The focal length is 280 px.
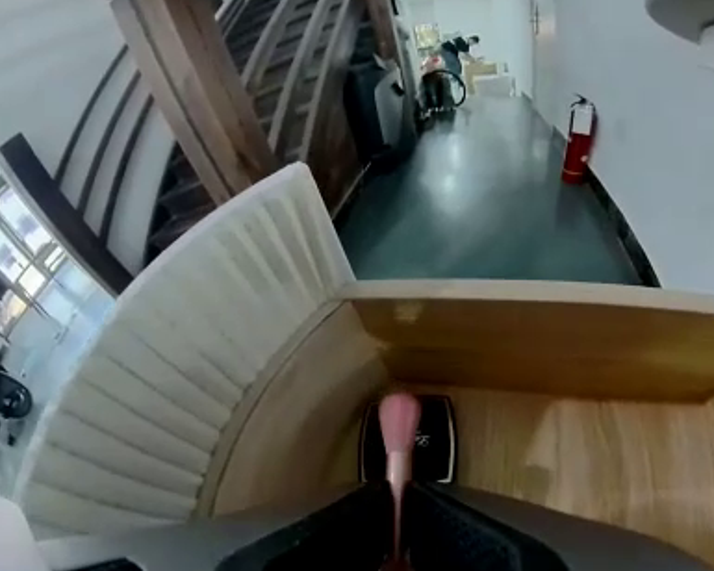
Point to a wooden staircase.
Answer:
[180, 49]

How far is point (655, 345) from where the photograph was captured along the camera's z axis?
0.102m

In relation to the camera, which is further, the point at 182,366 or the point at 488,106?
the point at 488,106

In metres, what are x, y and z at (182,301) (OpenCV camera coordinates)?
(-0.074, 0.004, 0.113)

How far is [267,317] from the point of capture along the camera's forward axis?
14.6 cm

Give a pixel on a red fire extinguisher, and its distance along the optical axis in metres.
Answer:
(577, 141), 1.170 metres

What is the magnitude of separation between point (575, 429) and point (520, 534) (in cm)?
15.1

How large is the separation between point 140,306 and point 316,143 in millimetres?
1409

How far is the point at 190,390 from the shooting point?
113 mm

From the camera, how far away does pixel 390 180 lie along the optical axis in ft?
6.051

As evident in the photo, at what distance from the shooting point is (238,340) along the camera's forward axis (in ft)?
0.441

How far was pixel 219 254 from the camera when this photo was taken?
123 millimetres

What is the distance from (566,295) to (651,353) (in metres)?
0.074

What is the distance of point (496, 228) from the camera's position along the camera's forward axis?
1204 millimetres

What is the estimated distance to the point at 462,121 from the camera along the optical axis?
2.579 m

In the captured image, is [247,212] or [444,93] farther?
[444,93]

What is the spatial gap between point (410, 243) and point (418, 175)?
77.3cm

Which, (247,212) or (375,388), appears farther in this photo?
(375,388)

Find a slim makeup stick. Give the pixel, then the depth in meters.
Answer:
(397, 438), 0.105 meters

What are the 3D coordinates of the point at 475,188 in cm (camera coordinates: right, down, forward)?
(66.0, -58.1, 152.3)
